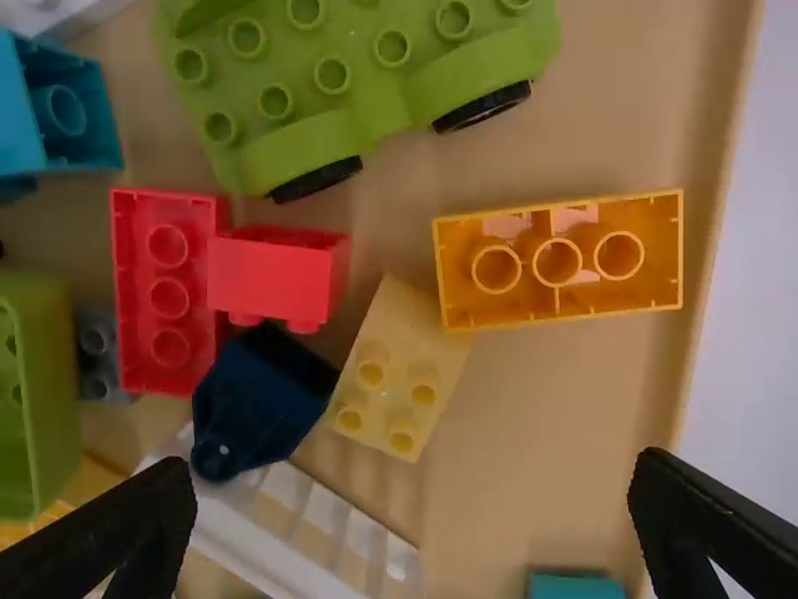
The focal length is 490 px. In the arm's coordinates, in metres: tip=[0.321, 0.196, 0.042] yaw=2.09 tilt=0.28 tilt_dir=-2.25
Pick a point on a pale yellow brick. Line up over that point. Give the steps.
Pale yellow brick: at (397, 356)
Spot straight below the gripper: (428, 392)
Gap right in the picture ≈ -0.010 m
Gap up in the picture ≈ 0.010 m
Picture right, in the arm's axes = (cos(yaw), sin(yaw)) = (cos(2.09), sin(2.09)) = (-0.496, 0.868)
Picture up, in the arm's axes = (-sin(yaw), cos(yaw)) = (-0.868, -0.496)
Move = gap right × picture right + gap up × picture up = -0.010 × (-0.496, 0.868) + 0.010 × (-0.868, -0.496) = (-0.004, -0.014) m
New position = tip + move = (0.321, 0.196) + (-0.004, -0.014) = (0.317, 0.182) m
Length of the move = √((-0.004)² + (-0.014)²) = 0.015 m
Lined up already (within 0.02 m)? 0.015 < 0.02, so yes
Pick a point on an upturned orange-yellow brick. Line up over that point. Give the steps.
Upturned orange-yellow brick: at (624, 256)
Spot straight below the gripper: (428, 392)
Gap right in the picture ≈ 0.053 m
Gap up in the picture ≈ 0.040 m
Picture right, in the arm's axes = (cos(yaw), sin(yaw)) = (cos(2.09), sin(2.09)) = (-0.496, 0.868)
Picture up, in the arm's axes = (-sin(yaw), cos(yaw)) = (-0.868, -0.496)
Move = gap right × picture right + gap up × picture up = 0.053 × (-0.496, 0.868) + 0.040 × (-0.868, -0.496) = (-0.061, 0.026) m
New position = tip + move = (0.321, 0.196) + (-0.061, 0.026) = (0.260, 0.222) m
Length of the move = √((-0.061)² + 0.026²) = 0.066 m
Lined up already (within 0.02 m)? 0.066 ≥ 0.02, so no
